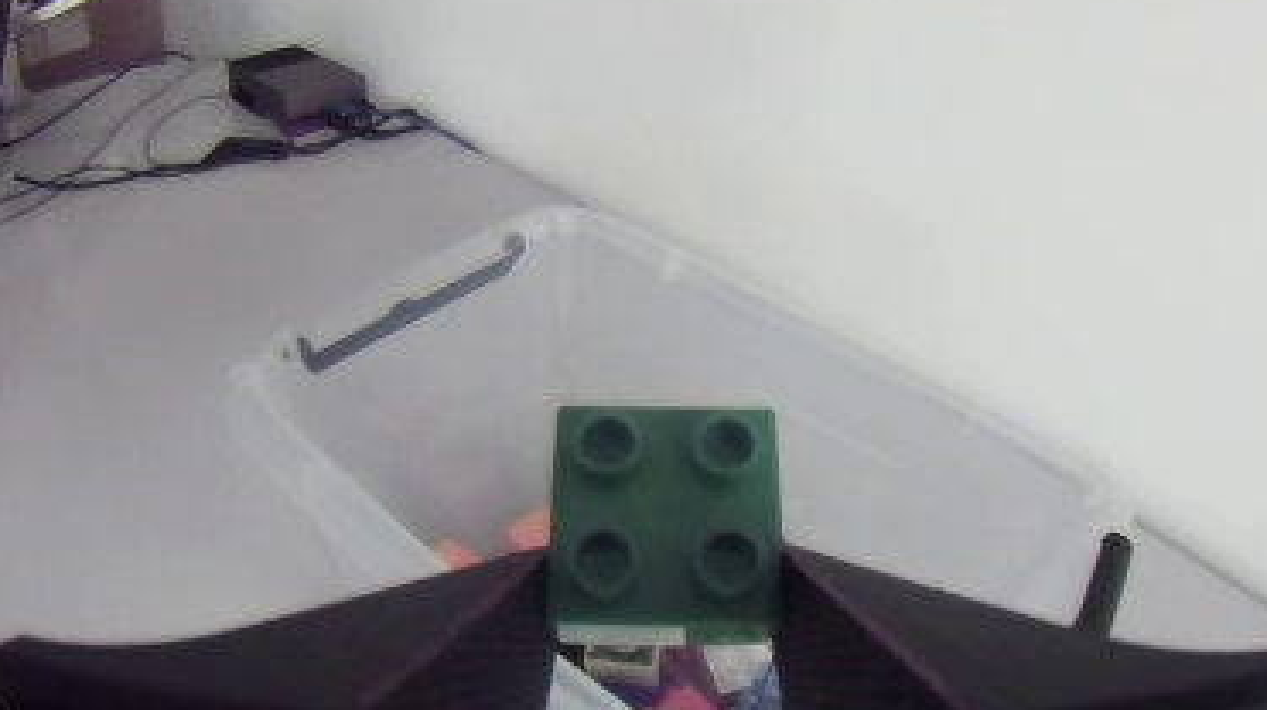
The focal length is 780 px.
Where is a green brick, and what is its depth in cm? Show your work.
Position in the image: (664, 523)
Edge pixels: (665, 411), (665, 643)
Apparent span = 643 − 411 = 232 px
True span ≈ 3.2 cm
Depth = focal length × true span ÷ apparent span = 780 × 3.2 ÷ 232 = 10.8 cm
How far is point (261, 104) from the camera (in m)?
0.87
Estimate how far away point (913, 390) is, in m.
0.28
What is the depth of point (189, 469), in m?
0.42
